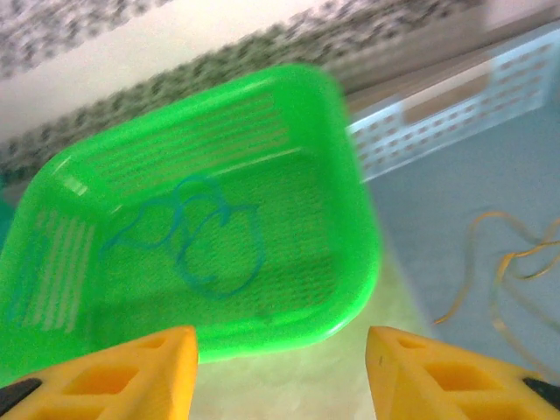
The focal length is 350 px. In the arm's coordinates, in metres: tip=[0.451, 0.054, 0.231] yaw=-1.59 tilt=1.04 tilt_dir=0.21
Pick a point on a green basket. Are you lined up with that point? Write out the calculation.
Green basket: at (201, 227)
Going straight down, the gripper lands at: (380, 392)
Gap right in the picture ≈ -0.176 m
Gap up in the picture ≈ 0.175 m
Picture right, in the arm's axes = (cos(yaw), sin(yaw)) = (cos(-1.59), sin(-1.59)) = (-0.019, -1.000)
Picture up, in the arm's axes = (-sin(yaw), cos(yaw)) = (1.000, -0.019)
Move = gap right * picture right + gap up * picture up = -0.176 * (-0.019, -1.000) + 0.175 * (1.000, -0.019) = (0.178, 0.173) m
New position = tip + move = (0.451, 0.054) + (0.178, 0.173) = (0.629, 0.227) m
Length of the move = sqrt(0.178^2 + 0.173^2) = 0.248 m
Lined up (within 0.02 m)? 0.248 >= 0.02, so no
